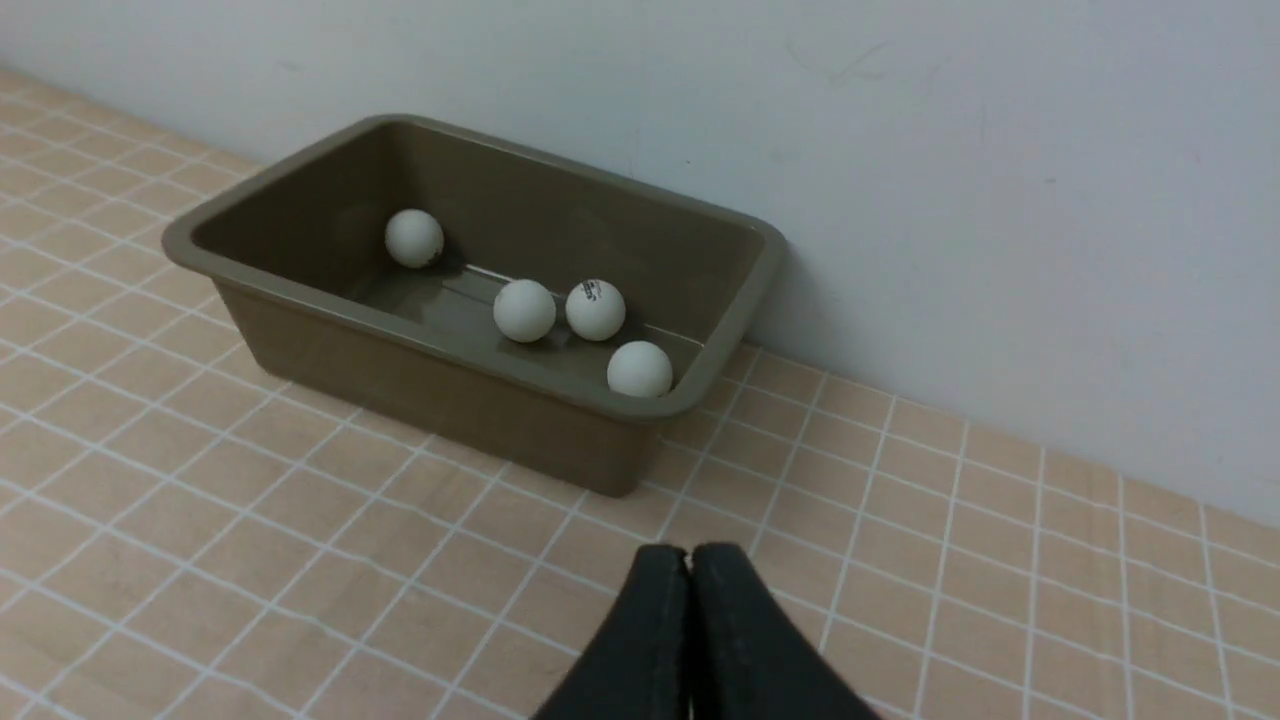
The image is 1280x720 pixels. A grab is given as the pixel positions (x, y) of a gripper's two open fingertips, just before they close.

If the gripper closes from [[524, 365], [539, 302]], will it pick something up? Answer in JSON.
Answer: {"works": true}

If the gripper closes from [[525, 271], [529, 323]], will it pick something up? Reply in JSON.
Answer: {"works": false, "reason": "finger_hits_object"}

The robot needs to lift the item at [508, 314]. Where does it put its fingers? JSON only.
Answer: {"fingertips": [[474, 307], [565, 359]]}

